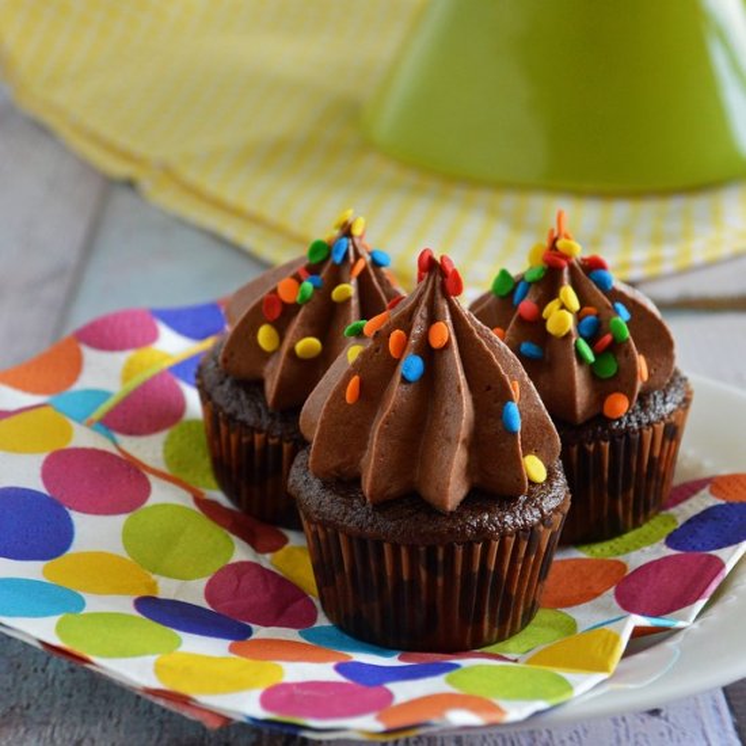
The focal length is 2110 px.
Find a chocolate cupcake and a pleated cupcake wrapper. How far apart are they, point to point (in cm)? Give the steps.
Chocolate cupcake: at (430, 480), depth ≈ 49.5 cm
Pleated cupcake wrapper: at (432, 586), depth ≈ 50.1 cm
Difference across the image ≈ 2.5 cm
Depth difference = 50.1 − 49.5 = 0.6 cm
Total distance = √(difference across the image² + depth difference²) = √(2.5² + 0.6²) = 2.6 cm
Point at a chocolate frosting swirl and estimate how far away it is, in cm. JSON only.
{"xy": [430, 407], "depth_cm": 50.5}
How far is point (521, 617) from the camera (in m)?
0.51
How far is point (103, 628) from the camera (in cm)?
48.1
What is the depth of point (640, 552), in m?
0.54
